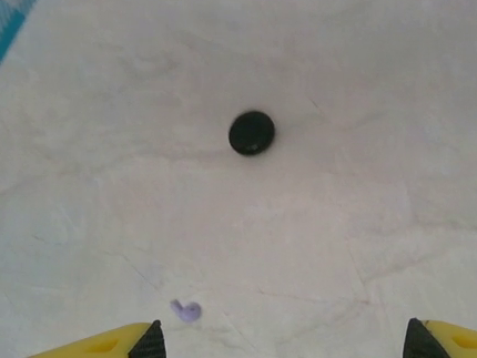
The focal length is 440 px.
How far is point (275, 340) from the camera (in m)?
0.382
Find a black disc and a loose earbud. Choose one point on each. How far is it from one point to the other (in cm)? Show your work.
Black disc: at (252, 133), depth ≈ 44.1 cm
Loose earbud: at (185, 309), depth ≈ 42.0 cm
Offset across the image ≈ 18.3 cm
Depth offset = 44.1 - 42.0 = 2.1 cm
Distance = √(offset across the image² + depth offset²) = √(18.3² + 2.1²) = 18.4 cm
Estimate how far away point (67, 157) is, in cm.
54.4
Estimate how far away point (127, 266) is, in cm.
46.0
